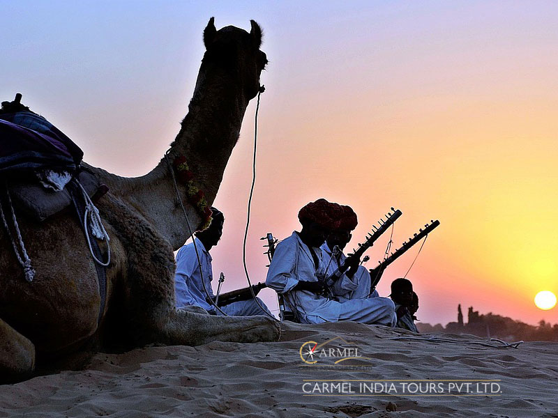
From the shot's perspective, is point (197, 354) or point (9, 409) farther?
point (197, 354)

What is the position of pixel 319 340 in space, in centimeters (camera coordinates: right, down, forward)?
(32, 104, 582)

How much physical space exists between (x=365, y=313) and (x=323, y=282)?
35.5 inches

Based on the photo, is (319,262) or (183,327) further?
(319,262)

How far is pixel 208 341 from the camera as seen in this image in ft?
17.4

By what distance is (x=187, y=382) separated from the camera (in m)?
4.02

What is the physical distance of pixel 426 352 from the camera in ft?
18.4

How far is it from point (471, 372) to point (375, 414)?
1.63 m

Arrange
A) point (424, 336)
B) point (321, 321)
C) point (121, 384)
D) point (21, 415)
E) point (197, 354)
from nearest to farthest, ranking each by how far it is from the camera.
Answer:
point (21, 415) → point (121, 384) → point (197, 354) → point (424, 336) → point (321, 321)

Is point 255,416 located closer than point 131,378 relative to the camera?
Yes

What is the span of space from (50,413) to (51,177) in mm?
1572

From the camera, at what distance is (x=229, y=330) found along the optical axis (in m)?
5.48

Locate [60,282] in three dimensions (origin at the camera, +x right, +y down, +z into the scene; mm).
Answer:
(-1245, 419, 4207)

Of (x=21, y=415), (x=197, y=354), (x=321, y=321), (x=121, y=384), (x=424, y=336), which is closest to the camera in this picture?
(x=21, y=415)

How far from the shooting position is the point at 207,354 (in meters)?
4.97

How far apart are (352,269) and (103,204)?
18.3 ft

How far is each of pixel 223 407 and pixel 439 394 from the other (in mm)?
1222

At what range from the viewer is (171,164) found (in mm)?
5754

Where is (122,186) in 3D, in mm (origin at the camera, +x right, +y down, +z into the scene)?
(-1158, -168, 5465)

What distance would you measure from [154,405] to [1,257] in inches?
49.5

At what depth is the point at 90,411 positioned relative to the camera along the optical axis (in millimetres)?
3410

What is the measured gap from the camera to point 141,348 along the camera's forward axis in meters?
5.00

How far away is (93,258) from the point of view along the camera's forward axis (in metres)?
4.51
